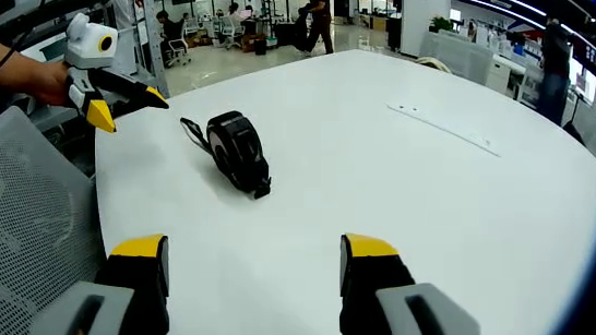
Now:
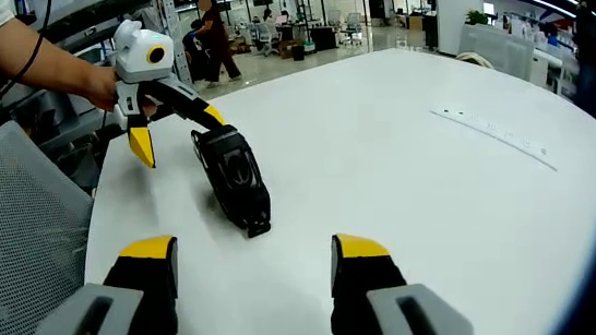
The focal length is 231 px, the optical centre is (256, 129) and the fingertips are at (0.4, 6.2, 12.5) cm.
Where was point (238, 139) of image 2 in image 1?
[246, 122]
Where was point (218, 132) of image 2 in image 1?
[227, 116]
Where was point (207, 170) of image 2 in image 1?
[217, 147]
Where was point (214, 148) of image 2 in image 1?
[226, 129]
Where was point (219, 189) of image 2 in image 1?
[229, 161]
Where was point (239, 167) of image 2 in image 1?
[250, 142]
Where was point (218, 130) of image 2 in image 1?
[227, 115]
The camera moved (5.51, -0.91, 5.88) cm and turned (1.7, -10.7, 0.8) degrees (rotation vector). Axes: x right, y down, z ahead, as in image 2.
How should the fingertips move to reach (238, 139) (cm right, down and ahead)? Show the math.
In image 1: (246, 122)
Lens distortion: small
Without the rotation = (246, 122) rotated by (-1.7, 10.7, -0.8) degrees = (289, 129)
Disparity in x = 289 - 238 = 51 px
Pixels from centre = 289 - 256 = 33 px
Depth = (focal length · move right - pixels from centre · move ahead) / disparity = (231 · 5.51 - 33 · 5.88) / 51 = (1272.81 - 194.04) / 51 = 1078.77 / 51 = 21.2 cm
Right of the camera = (x - centre x) · depth / focal length = (238 - 256) · 21.2 / 231 = -1.7 cm
Down from the camera = (y - centre y) · depth / focal length = (139 - 129) · 21.2 / 231 = 0.9 cm
From the fingertips = (right, down, depth) - fingertips = (-1.7, 0.9, 21.2) - (0.4, 6.2, 12.5) = (-2.1, -5.3, 8.7) cm
If I closed now, would that point be between the fingertips? no
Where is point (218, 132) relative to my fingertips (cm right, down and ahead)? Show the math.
In image 1: (227, 116)
Lens distortion: small
Without the rotation = (227, 116) rotated by (-1.7, 10.7, -0.8) degrees = (270, 123)
Disparity in x = 270 - 218 = 52 px
Pixels from centre = 270 - 256 = 14 px
Depth = (focal length · move right - pixels from centre · move ahead) / disparity = (231 · 5.51 - 14 · 5.88) / 52 = (1272.81 - 82.32) / 52 = 1190.49 / 52 = 22.9 cm
Right of the camera = (x - centre x) · depth / focal length = (218 - 256) · 22.9 / 231 = -3.8 cm
Down from the camera = (y - centre y) · depth / focal length = (132 - 129) · 22.9 / 231 = 0.3 cm
From the fingertips = (right, down, depth) - fingertips = (-3.8, 0.3, 22.9) - (0.4, 6.2, 12.5) = (-4.2, -5.9, 10.4) cm
If I closed now, would that point be between the fingertips? no
